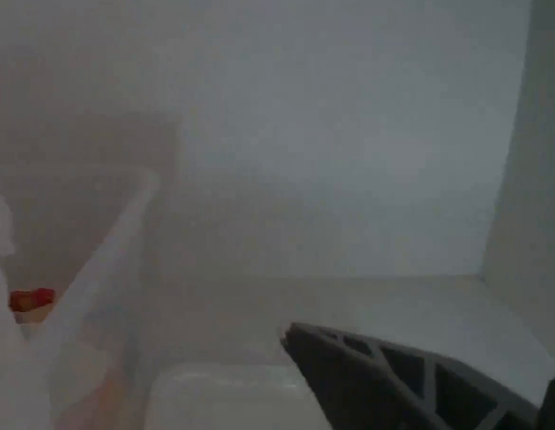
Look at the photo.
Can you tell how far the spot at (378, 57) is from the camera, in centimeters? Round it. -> 63 centimeters
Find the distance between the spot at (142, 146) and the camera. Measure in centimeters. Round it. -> 63 centimeters
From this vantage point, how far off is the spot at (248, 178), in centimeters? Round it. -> 67 centimeters
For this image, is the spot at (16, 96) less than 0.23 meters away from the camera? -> no
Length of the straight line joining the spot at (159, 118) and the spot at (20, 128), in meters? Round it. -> 0.20 meters
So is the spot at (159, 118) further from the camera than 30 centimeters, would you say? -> yes
